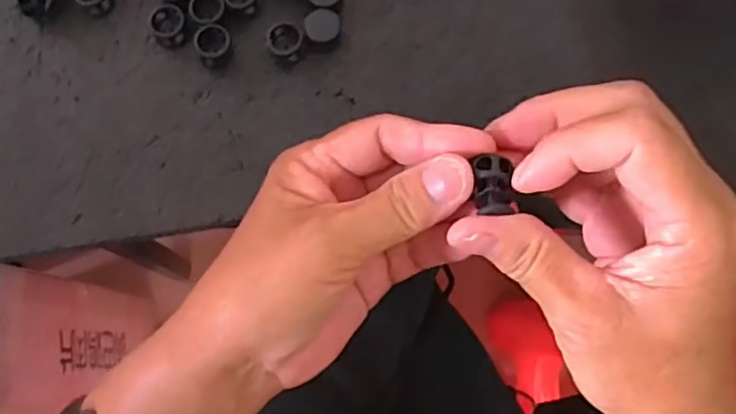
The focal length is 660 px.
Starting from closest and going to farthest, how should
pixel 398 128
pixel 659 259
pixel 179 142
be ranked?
pixel 659 259 < pixel 398 128 < pixel 179 142

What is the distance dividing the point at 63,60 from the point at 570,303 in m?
0.256

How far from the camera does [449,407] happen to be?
45.2cm

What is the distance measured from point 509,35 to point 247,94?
0.405 feet

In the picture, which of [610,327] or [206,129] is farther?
[206,129]

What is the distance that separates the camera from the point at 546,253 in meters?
0.226

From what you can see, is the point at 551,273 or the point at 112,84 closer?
the point at 551,273

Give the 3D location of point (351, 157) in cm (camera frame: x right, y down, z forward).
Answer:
(-0.7, -1.8, 25.0)

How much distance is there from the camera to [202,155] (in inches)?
11.81

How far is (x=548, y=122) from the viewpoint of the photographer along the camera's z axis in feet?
0.755

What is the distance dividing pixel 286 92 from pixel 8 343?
0.475 m

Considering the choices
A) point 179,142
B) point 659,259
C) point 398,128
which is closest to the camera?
point 659,259

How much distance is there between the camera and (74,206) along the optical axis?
29.0 centimetres

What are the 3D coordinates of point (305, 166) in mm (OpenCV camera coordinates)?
(-25, -15, 252)

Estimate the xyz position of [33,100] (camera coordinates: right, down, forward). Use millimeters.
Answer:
(-160, -51, 305)

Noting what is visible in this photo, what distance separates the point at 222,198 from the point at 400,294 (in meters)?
0.195

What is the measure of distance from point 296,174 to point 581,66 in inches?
5.58

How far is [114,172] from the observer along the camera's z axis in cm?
29.5

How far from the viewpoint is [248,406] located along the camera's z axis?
246mm

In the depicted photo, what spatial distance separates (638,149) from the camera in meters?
0.203

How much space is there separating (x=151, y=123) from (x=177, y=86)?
0.022 m

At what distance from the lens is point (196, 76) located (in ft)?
1.016

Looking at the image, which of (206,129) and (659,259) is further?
(206,129)
